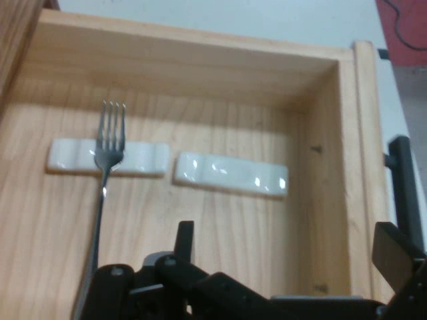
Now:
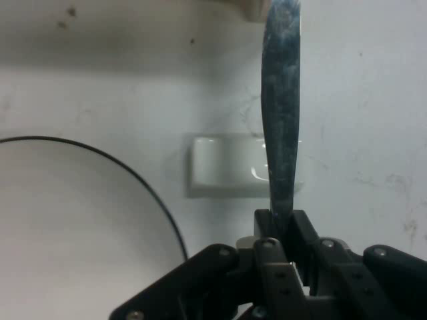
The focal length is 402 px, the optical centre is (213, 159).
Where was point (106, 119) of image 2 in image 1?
out of view
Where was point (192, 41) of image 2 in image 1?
out of view
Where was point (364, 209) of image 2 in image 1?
out of view
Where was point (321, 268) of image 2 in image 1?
on the gripper
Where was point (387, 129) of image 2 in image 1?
out of view
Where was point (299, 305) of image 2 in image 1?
on the gripper
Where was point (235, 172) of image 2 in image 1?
out of view
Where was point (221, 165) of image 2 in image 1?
out of view
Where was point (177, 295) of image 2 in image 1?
on the gripper
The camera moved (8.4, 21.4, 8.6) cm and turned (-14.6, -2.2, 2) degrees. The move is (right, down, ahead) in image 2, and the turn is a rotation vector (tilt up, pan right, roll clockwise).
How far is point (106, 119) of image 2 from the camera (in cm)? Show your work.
Same point in image 1: out of view, so can't triangulate
Depth ≈ 28.1 cm
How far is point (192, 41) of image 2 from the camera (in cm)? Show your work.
Same point in image 1: out of view, so can't triangulate
Depth ≈ 29.6 cm
